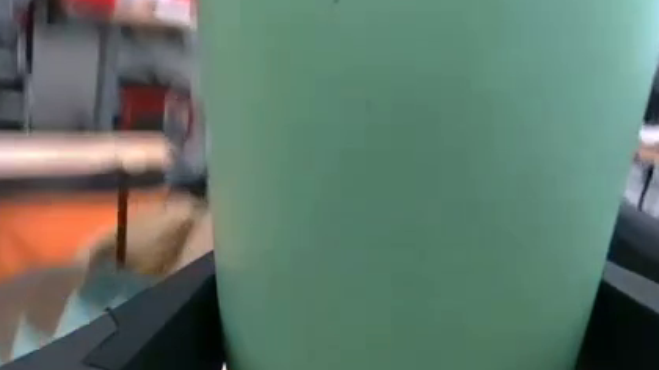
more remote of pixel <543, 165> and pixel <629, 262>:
pixel <629, 262>
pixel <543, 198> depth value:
6.2 centimeters
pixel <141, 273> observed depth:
49.1 centimeters
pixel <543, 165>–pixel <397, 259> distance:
2.1 centimeters
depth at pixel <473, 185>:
6.0 centimeters
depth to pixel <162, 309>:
7.6 centimeters
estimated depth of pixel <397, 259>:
6.3 centimeters
